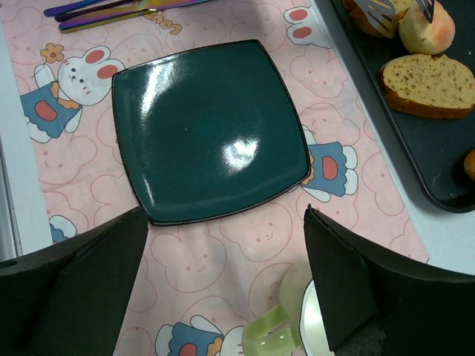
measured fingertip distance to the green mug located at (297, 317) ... 88 mm
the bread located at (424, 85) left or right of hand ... Right
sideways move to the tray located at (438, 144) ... Right: 235 mm
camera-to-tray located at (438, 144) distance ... 330 mm
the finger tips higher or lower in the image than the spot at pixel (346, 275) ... Higher
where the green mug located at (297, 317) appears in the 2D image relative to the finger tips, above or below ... Below
